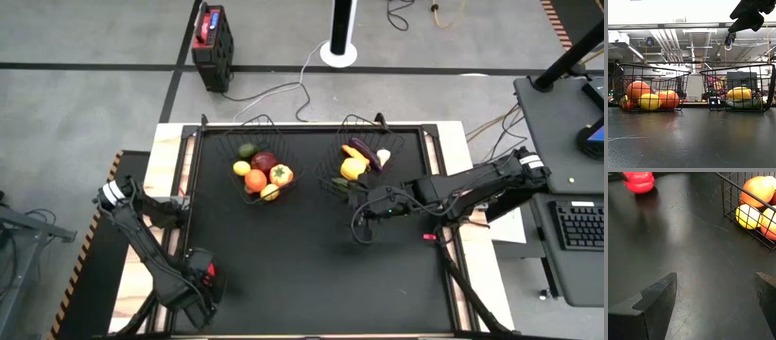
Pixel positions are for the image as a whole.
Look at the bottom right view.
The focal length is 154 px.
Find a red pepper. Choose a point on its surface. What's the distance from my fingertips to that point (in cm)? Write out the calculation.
Where the fingertips would meet: at (719, 281), depth: about 10.9 cm
Red pepper: at (639, 181), depth: about 42.7 cm
Ahead = object depth - fingertip depth = 42.7 - 10.9 = 31.8 cm
Right of the fingertips: about -19.5 cm
Down from the fingertips: about -22.7 cm
Total distance = sqrt(ahead^2 + right^2 + down^2) = sqrt(31.8^2 + (-19.5)^2 + (-22.7)^2) = 43.7 cm
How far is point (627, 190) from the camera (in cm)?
48.8
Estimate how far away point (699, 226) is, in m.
0.40
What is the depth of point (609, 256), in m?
0.36
